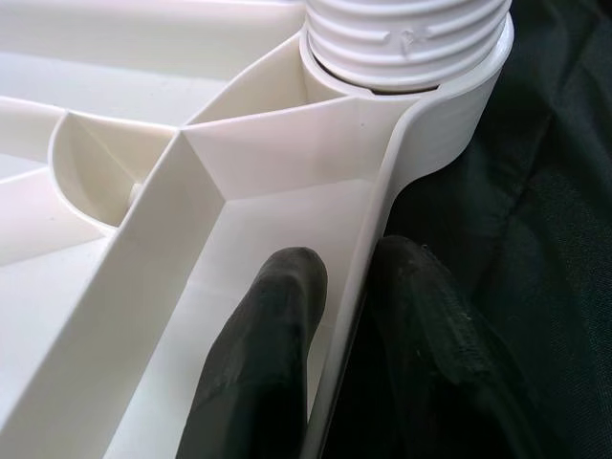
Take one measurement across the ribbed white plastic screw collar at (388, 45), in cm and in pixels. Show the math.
Actual size ≈ 4.7 cm
Endpoints: (311, 45), (492, 45)
Size in the image = 492 − 311 = 181 px
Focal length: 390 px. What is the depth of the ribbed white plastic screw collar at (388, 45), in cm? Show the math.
Depth = focal length × actual size / size in the image = 390 × 4.7 / 181 = 10.1 cm
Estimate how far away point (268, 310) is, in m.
0.066
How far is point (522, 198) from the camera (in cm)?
12.0
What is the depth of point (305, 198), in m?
0.137
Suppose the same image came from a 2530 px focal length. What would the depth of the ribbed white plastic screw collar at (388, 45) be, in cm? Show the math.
Depth = focal length × actual size / size in the image = 2530 × 4.7 / 181 = 65.7 cm
